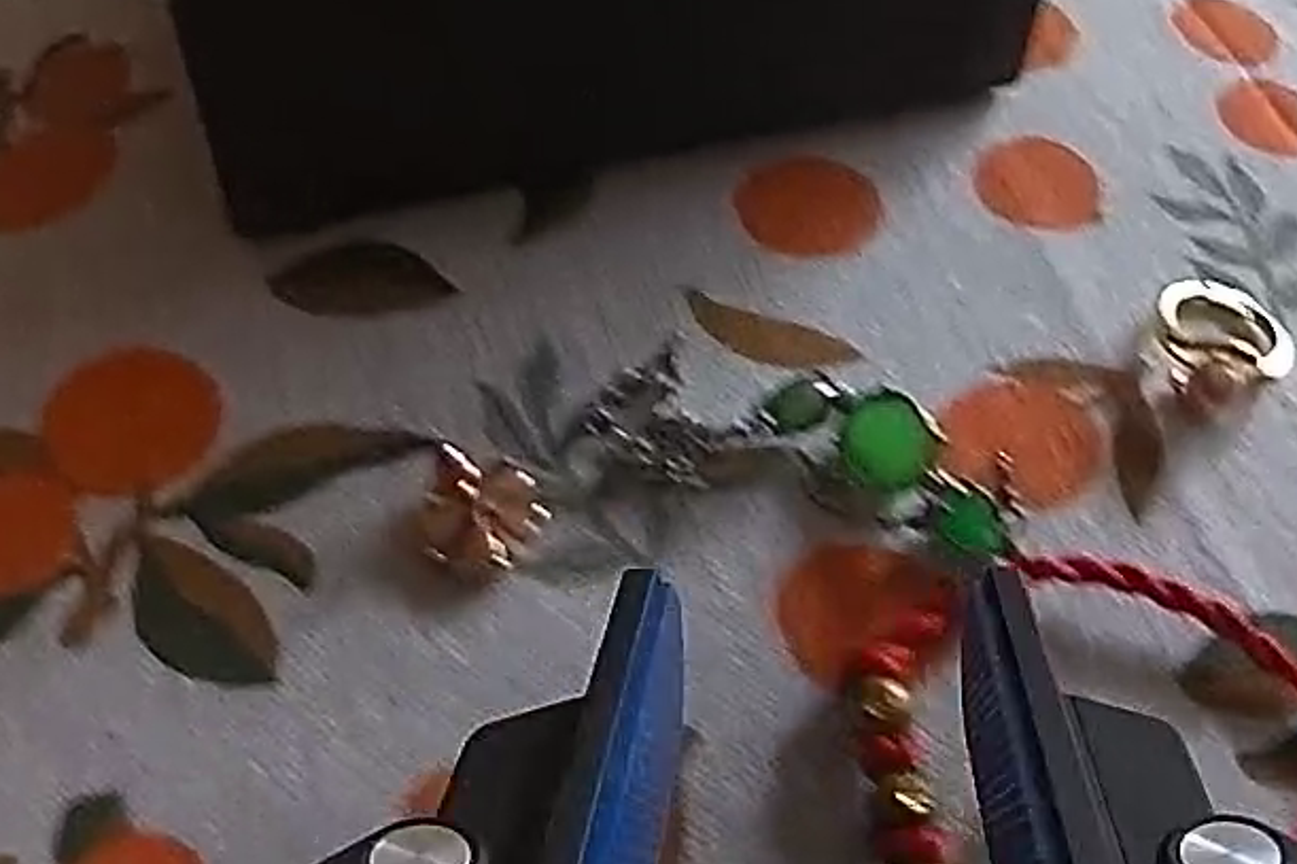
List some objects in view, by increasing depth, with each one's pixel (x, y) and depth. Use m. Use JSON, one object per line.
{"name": "rose gold flower jewelry", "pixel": [472, 521], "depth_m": 0.147}
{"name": "silver jewelry", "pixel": [631, 429], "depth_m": 0.164}
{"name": "gold ring", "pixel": [1213, 344], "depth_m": 0.177}

